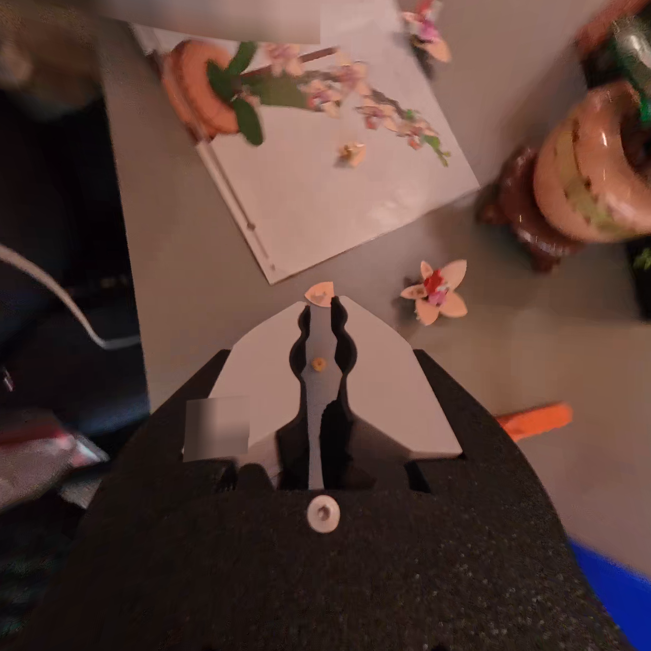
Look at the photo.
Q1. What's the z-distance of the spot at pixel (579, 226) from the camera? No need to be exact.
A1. 16 cm.

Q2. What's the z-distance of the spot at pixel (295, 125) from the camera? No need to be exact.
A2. 18 cm.

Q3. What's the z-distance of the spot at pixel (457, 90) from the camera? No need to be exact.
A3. 21 cm.

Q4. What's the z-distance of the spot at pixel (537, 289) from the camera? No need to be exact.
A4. 21 cm.

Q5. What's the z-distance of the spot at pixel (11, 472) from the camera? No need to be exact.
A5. 20 cm.

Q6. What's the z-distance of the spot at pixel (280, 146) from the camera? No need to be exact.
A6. 18 cm.

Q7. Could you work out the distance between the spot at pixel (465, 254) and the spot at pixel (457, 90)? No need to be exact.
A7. 13 cm.

